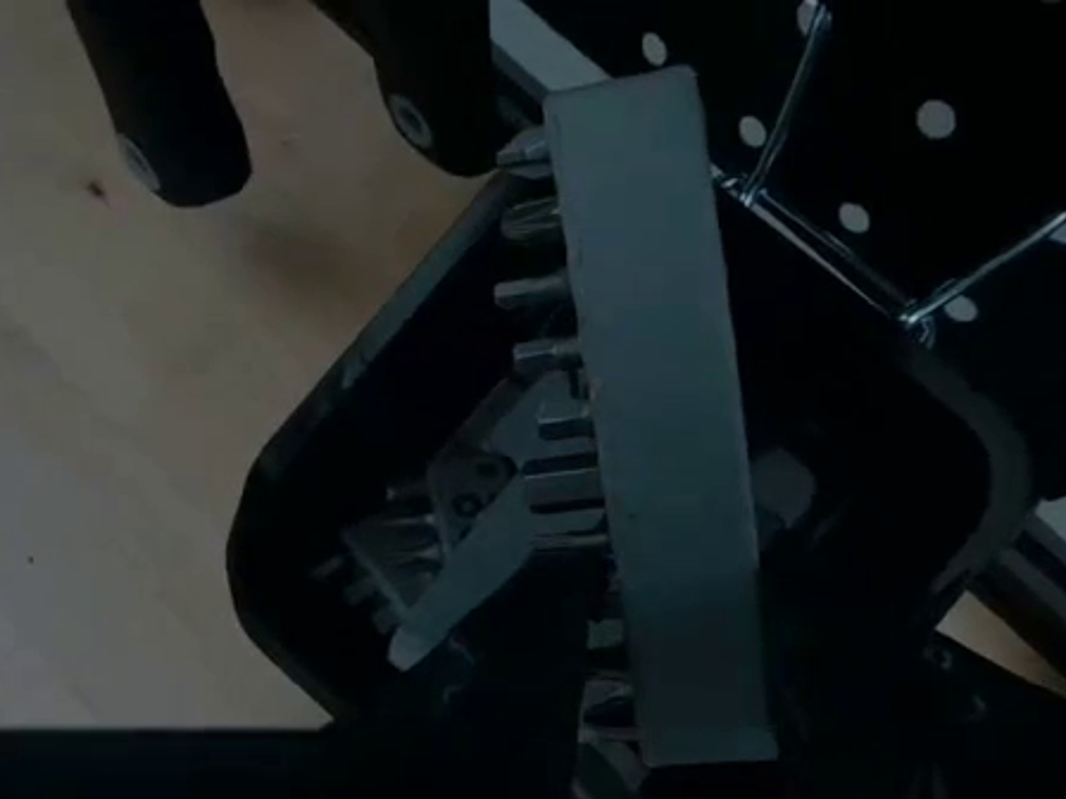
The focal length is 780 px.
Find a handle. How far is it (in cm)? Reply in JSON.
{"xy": [148, 43], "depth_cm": 14.2}
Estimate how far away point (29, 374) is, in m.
0.193
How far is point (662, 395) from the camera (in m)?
0.096
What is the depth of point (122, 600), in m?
0.179
